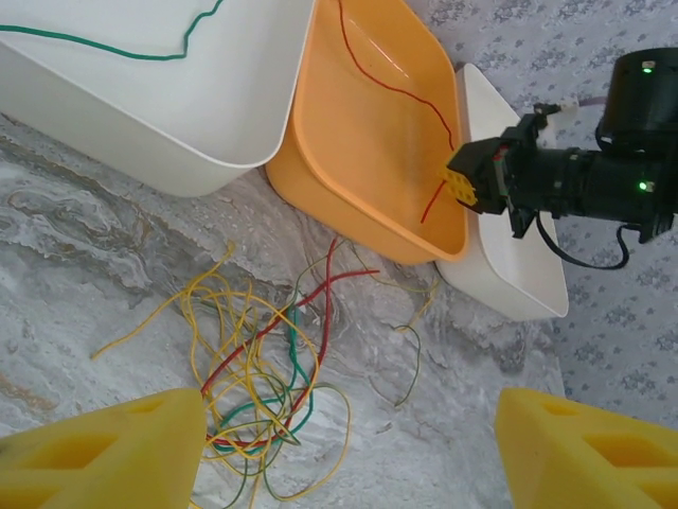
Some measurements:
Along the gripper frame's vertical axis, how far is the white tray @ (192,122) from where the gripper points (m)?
Move 0.024 m up.
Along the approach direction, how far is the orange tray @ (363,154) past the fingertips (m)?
Roughly 0.422 m ahead of the tips.
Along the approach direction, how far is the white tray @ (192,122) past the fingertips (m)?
Roughly 0.276 m ahead of the tips.
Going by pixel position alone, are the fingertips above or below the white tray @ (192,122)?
The fingertips appear below the white tray @ (192,122) in the image.
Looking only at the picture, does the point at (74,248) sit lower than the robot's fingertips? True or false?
False.
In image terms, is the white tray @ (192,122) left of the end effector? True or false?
true
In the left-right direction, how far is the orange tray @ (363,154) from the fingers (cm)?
Just about 1.7 cm to the right.
